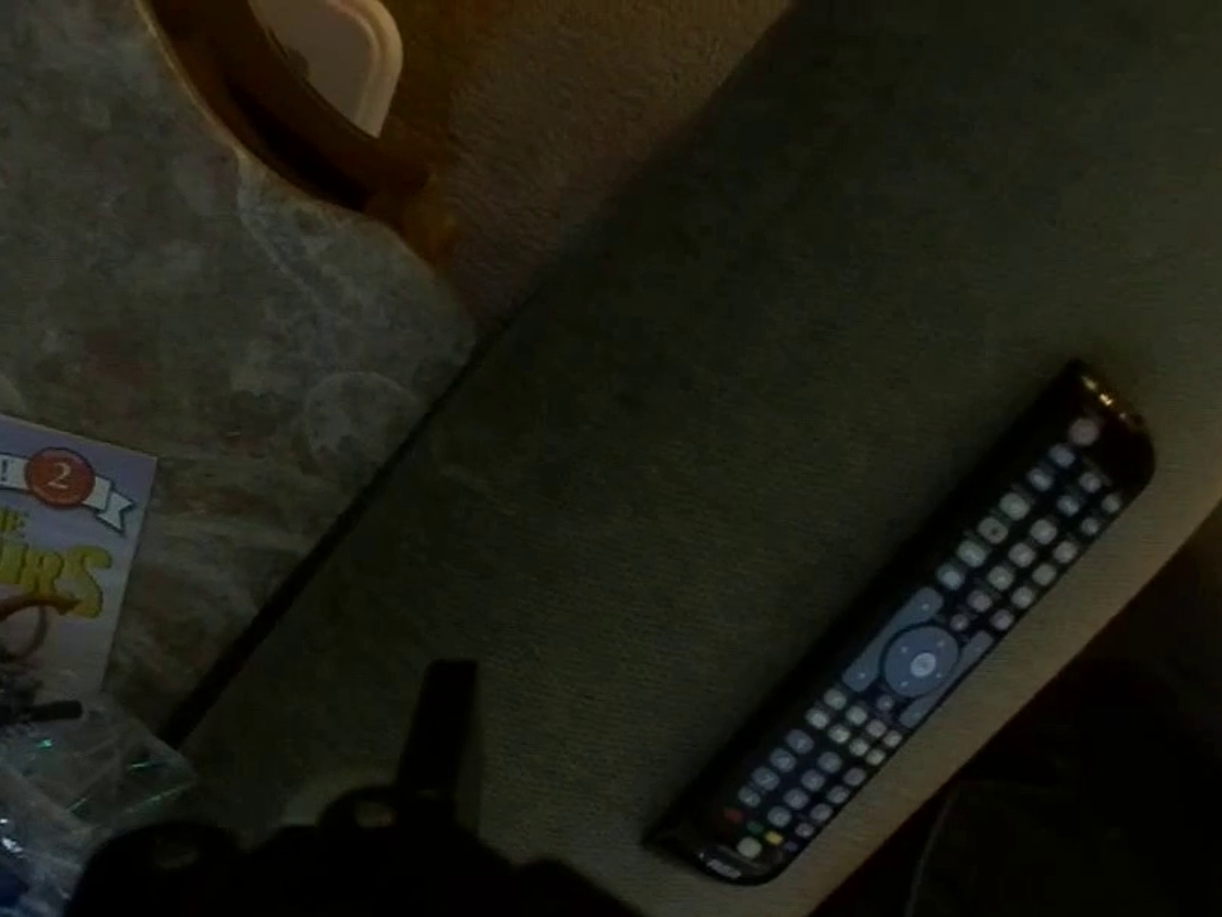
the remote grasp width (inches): 1.8
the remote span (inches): 8.0
